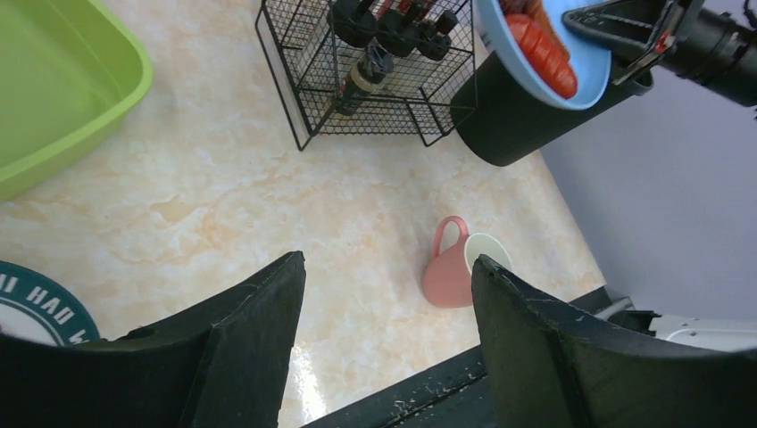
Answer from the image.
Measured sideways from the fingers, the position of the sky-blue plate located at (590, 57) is 196 mm right.
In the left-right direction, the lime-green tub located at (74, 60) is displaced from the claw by 323 mm left.
